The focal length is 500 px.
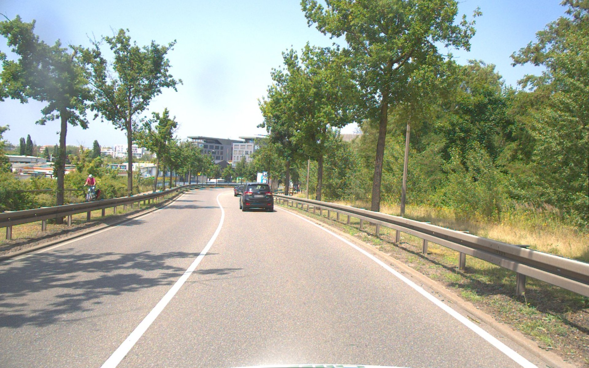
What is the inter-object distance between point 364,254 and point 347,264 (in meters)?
1.38

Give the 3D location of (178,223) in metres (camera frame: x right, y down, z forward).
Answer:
(-4.73, 1.57, 19.40)

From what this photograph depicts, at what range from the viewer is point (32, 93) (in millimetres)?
15171

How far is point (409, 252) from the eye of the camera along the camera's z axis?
10.8 m

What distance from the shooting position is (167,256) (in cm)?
1038

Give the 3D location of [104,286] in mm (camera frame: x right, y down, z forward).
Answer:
(-2913, 1504, 7399)

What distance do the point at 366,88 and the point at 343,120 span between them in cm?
1097

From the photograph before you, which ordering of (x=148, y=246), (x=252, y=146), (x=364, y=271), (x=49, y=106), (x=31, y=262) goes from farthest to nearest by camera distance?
(x=252, y=146)
(x=49, y=106)
(x=148, y=246)
(x=31, y=262)
(x=364, y=271)

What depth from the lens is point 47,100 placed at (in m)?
15.5

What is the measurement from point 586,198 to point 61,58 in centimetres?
1825

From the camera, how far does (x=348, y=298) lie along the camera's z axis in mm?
6760

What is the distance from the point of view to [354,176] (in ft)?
151

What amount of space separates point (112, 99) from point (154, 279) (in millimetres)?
21415

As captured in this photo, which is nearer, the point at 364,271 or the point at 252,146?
the point at 364,271

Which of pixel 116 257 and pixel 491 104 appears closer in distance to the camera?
pixel 116 257

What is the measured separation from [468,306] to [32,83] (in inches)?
568

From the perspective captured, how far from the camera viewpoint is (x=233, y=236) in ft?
47.5

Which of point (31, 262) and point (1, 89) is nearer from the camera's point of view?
point (31, 262)

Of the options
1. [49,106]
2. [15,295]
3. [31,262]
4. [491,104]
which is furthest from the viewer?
[491,104]

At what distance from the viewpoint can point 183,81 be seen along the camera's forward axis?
29.7 metres

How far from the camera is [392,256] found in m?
10.3

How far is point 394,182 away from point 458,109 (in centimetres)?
1360

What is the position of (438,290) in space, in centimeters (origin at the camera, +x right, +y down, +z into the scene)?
(202, 152, 719)
